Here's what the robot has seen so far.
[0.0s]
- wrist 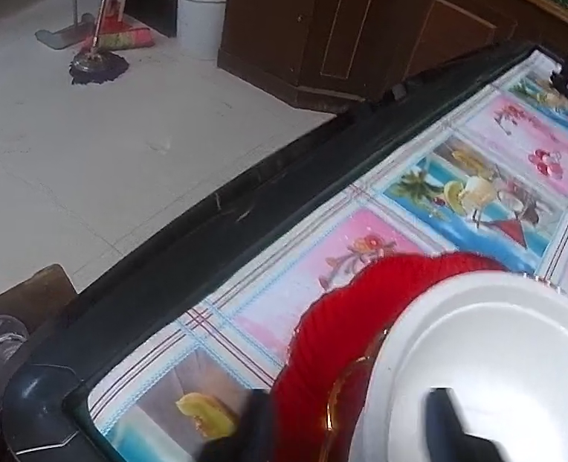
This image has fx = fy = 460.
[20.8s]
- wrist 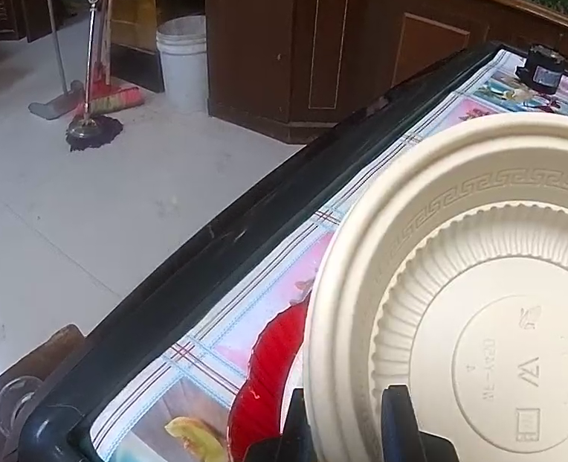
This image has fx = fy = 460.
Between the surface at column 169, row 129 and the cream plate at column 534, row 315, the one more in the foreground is the cream plate at column 534, row 315.
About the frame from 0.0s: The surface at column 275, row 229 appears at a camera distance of 28 centimetres.
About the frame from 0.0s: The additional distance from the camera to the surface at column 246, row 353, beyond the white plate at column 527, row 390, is 5 centimetres.
